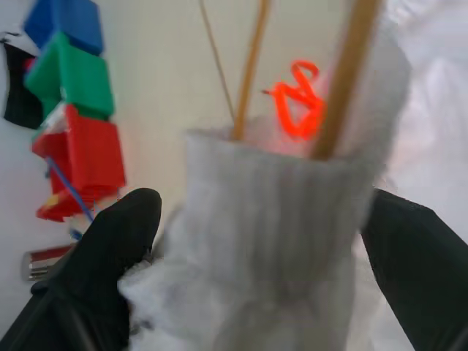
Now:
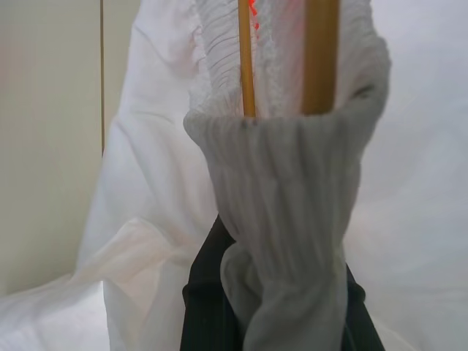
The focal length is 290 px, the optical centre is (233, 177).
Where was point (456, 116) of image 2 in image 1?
out of view
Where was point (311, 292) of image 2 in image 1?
on the gripper
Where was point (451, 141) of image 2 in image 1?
out of view
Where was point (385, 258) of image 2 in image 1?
out of view
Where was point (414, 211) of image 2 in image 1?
out of view
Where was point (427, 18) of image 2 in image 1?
out of view
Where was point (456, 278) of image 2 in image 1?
out of view
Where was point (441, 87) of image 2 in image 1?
out of view
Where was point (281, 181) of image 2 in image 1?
moved
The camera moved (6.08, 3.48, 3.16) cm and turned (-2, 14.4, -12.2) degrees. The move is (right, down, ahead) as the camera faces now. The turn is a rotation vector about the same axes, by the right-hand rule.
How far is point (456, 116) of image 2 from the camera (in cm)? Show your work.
Same point in image 1: out of view, so can't triangulate
Depth ~ 12.5 cm
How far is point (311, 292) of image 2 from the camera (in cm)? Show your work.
Same point in image 1: it moves with the camera, so can't triangulate
Depth ~ 5.6 cm
